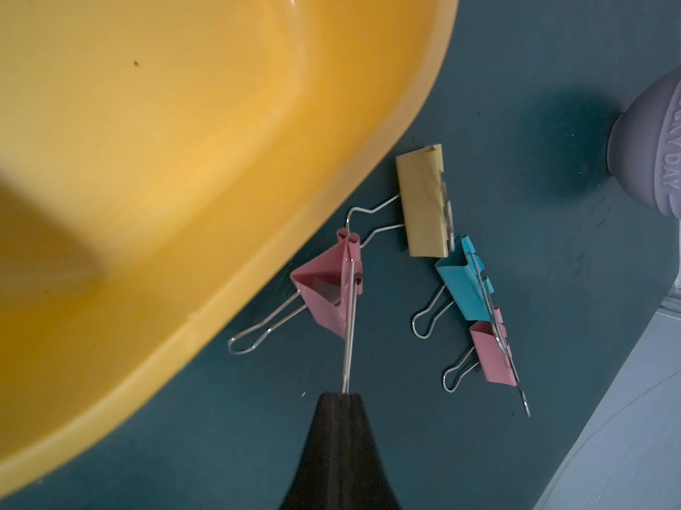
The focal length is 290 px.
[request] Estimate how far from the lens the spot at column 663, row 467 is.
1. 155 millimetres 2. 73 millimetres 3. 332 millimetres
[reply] 3
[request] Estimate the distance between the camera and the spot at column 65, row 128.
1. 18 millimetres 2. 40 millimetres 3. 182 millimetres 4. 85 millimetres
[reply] 4
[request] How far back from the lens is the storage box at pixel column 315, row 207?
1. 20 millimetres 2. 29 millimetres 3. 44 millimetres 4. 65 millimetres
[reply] 4
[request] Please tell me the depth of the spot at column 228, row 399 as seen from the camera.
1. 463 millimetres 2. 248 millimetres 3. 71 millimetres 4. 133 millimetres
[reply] 4
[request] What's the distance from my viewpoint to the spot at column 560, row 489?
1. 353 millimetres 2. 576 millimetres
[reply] 1
